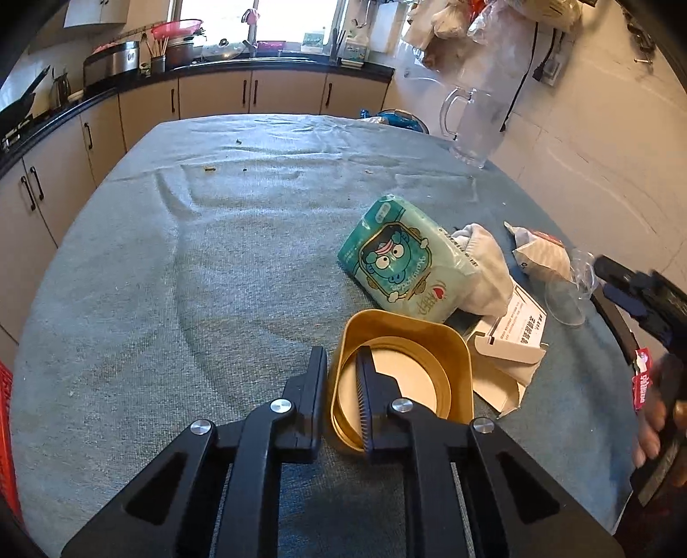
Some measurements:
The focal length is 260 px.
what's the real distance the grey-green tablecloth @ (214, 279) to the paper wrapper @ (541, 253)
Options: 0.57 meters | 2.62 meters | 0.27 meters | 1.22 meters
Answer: 0.27 meters
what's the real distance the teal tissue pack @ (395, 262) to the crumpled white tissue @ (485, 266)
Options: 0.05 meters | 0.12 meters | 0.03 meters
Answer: 0.05 meters
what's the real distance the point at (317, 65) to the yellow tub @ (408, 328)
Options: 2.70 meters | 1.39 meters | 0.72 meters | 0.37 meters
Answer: 1.39 meters
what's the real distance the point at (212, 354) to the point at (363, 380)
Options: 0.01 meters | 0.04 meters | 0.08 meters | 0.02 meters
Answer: 0.08 meters
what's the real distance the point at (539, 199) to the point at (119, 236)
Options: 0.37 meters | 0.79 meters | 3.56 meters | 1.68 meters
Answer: 0.79 meters
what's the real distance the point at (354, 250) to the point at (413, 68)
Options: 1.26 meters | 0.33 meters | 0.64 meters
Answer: 1.26 meters
